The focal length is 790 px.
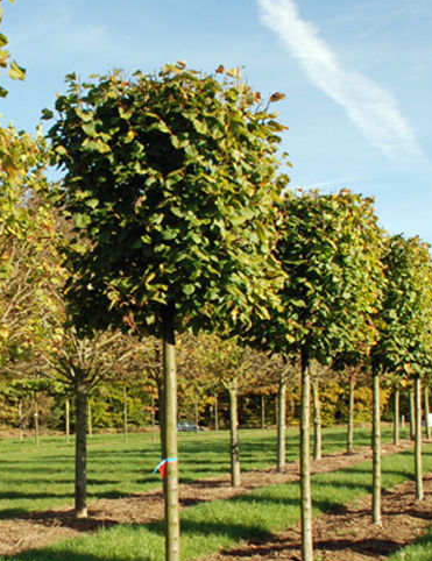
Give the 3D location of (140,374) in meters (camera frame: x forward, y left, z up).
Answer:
(20.26, 1.97, -2.44)

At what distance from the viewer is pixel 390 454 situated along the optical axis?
2915 centimetres

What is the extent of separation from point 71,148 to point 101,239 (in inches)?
37.4

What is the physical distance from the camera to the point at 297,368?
82.6 ft

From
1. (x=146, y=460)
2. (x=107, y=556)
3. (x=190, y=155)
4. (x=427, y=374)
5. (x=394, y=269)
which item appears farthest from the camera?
(x=146, y=460)

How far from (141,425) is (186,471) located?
34.9 meters

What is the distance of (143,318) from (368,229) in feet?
18.1

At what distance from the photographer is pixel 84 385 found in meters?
15.6

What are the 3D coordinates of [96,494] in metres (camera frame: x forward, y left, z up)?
(19.14, 2.97, -5.29)

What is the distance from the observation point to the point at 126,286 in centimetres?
732

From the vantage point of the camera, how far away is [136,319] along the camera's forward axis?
7.89 metres

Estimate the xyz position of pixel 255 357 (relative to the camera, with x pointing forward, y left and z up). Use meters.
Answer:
(22.76, -1.13, -2.24)

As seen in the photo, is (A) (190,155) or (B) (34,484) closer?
(A) (190,155)

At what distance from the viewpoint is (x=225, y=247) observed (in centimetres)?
725

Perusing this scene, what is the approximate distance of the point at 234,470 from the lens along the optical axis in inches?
793

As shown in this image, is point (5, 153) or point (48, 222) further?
point (48, 222)

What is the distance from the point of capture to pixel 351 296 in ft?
35.2

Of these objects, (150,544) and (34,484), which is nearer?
(150,544)

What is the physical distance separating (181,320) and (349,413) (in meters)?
23.3

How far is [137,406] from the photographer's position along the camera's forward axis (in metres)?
55.4

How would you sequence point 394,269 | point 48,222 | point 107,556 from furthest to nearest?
point 394,269 > point 48,222 > point 107,556

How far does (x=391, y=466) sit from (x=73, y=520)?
12.3 metres

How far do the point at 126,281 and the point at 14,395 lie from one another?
3468 centimetres
